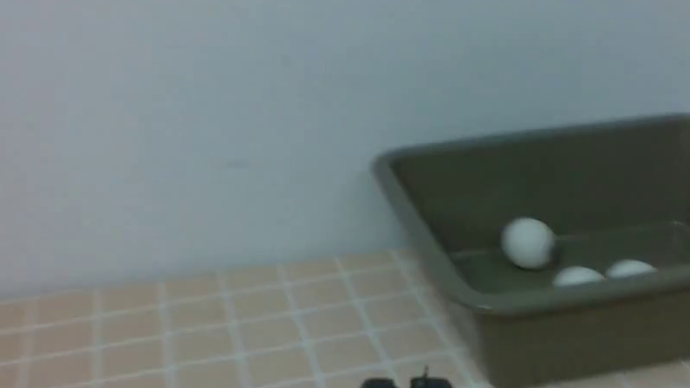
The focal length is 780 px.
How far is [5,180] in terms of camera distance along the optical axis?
593mm

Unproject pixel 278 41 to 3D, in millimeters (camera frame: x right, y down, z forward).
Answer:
(-48, -111, 581)

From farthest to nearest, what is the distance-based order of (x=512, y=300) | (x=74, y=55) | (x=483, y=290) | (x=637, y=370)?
(x=483, y=290), (x=74, y=55), (x=637, y=370), (x=512, y=300)

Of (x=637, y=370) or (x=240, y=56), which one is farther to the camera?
(x=240, y=56)

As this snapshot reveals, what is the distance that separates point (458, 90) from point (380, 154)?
81 mm

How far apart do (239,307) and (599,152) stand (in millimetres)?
316

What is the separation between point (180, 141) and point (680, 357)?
389 mm

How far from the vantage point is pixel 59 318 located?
1.956 ft

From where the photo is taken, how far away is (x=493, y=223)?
641mm

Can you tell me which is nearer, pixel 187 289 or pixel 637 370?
pixel 637 370

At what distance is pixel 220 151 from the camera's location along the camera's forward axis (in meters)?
0.611

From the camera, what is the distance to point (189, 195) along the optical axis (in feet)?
2.042

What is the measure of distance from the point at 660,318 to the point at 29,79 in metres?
0.449

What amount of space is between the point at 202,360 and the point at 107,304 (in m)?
0.113

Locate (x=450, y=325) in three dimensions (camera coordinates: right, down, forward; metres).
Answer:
(0.077, 0.096, 0.562)

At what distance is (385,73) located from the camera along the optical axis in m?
0.606

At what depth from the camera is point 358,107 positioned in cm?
61.4

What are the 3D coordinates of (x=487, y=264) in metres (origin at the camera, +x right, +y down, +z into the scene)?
(0.117, 0.058, 0.632)

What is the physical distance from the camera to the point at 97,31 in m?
0.556

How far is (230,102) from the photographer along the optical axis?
0.595m

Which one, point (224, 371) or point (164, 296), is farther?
point (164, 296)

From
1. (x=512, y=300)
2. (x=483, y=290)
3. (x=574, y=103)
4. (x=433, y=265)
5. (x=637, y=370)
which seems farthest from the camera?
(x=574, y=103)

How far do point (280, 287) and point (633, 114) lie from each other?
13.02 inches
